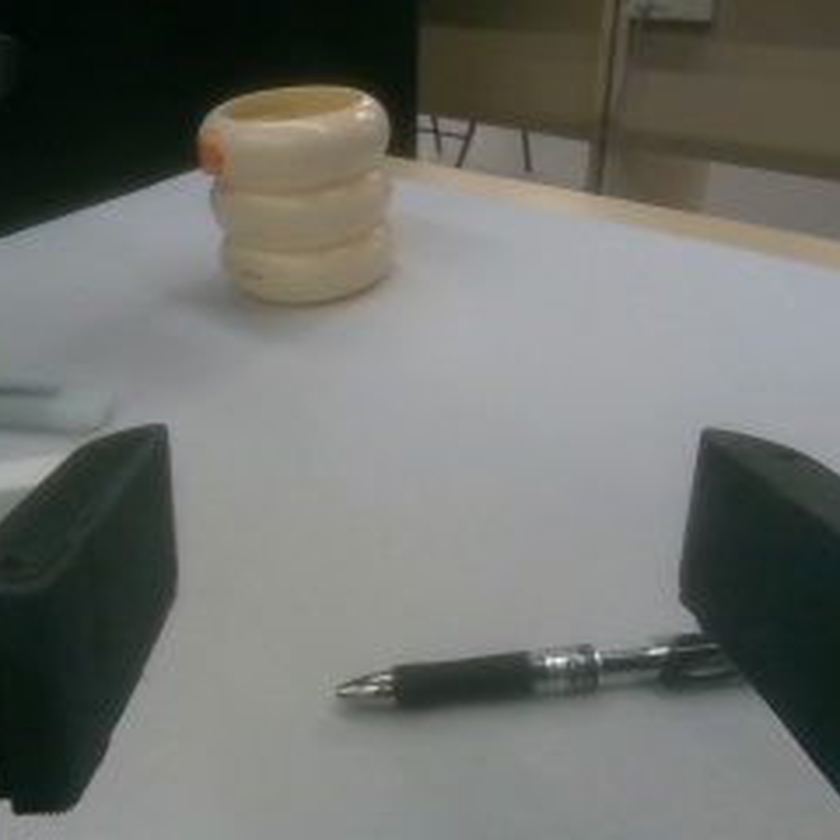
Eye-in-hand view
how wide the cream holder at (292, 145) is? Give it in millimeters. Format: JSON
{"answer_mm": 96}

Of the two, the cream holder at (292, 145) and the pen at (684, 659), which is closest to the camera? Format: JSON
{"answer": "pen"}

